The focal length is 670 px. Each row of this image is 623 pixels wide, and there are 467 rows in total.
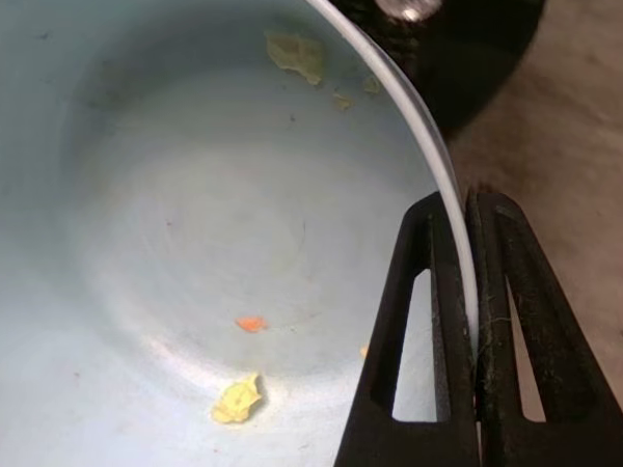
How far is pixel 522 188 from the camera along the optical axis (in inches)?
41.30

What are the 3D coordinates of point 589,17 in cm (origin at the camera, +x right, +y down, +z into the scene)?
(56.6, -44.4, 131.7)

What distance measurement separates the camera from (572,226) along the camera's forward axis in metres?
1.001

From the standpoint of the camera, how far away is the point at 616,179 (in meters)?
1.052

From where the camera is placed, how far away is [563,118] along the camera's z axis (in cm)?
114.7

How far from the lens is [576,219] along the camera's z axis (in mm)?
1009

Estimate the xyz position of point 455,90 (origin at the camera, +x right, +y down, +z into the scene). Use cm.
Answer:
(12.4, -12.3, 57.3)

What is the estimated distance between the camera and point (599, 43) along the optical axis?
126.7cm

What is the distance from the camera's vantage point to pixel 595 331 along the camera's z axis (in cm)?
89.2

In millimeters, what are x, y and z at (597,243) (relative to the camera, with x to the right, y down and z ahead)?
(435, 16, 980)

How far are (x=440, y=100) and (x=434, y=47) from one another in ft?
0.238

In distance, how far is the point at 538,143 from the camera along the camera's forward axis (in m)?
1.115

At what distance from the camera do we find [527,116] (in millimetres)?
1157
